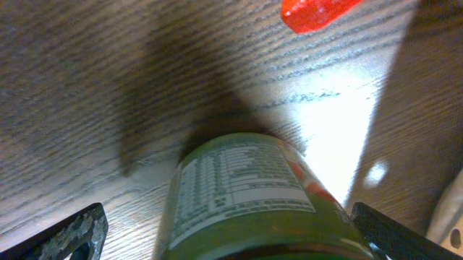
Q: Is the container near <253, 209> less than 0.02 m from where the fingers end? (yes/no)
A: No.
